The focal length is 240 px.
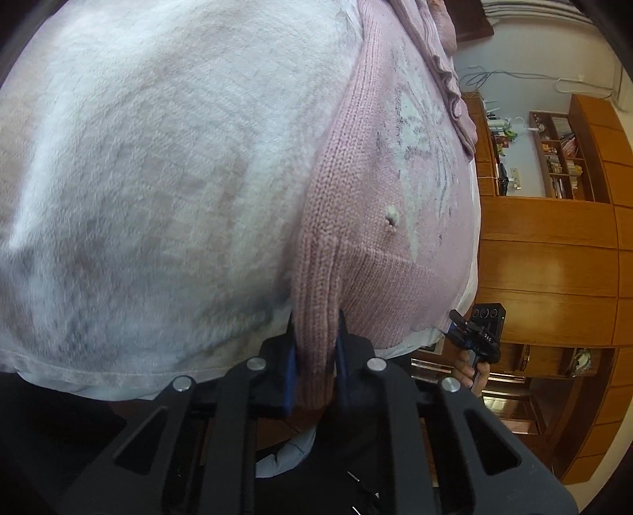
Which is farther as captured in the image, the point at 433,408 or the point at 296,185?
the point at 296,185

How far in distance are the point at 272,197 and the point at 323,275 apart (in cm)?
3.4

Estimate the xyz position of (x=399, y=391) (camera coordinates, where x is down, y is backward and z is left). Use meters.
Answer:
(0.040, -0.064, -0.025)

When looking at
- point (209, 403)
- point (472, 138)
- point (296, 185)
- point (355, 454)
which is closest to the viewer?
point (209, 403)

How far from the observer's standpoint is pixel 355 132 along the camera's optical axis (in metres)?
0.09

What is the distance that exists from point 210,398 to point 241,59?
112 millimetres

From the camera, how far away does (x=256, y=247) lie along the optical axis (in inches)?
3.22

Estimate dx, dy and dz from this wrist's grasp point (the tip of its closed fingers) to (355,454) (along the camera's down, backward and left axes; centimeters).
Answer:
(25.2, -14.1, -5.6)

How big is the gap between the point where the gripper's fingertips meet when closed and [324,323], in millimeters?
38

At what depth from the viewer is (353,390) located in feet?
0.23

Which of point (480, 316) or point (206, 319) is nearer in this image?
point (206, 319)

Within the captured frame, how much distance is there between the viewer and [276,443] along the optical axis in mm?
345

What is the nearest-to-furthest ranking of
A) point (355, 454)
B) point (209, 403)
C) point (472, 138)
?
point (209, 403), point (355, 454), point (472, 138)

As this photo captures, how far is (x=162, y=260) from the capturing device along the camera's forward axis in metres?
0.06

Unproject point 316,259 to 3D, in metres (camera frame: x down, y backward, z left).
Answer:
(-0.001, -0.089, 0.000)

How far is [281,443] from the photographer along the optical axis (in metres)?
0.35

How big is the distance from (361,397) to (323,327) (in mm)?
34

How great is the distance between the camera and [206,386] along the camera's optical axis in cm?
6.9

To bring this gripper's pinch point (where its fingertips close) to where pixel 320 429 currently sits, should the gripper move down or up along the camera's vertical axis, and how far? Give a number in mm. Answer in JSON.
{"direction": "down", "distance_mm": 268}

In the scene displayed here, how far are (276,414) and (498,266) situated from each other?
2062 millimetres

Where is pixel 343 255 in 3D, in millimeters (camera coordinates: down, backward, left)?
(-2, -94, -10)

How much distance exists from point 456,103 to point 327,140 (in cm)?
38.5

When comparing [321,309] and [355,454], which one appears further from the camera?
[355,454]

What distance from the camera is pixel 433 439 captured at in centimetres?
5.6

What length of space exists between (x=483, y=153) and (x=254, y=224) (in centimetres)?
239.3

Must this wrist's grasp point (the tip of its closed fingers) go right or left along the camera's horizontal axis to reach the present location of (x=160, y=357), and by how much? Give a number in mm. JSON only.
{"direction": "left", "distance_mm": 56}

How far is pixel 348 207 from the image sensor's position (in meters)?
0.09
